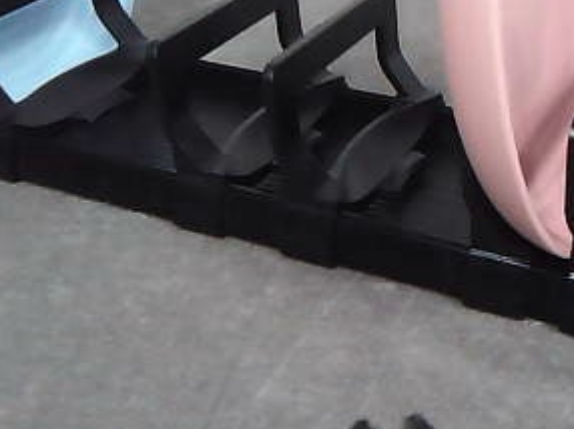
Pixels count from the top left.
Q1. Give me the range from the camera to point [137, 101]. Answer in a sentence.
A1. Point [137, 101] sits about 0.473 m away.

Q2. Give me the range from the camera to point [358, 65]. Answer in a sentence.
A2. Point [358, 65] sits about 0.514 m away.

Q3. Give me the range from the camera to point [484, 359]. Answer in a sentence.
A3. Point [484, 359] sits about 0.303 m away.

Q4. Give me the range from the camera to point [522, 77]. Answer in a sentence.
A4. Point [522, 77] sits about 0.326 m away.

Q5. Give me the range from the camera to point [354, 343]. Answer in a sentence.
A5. Point [354, 343] sits about 0.316 m away.

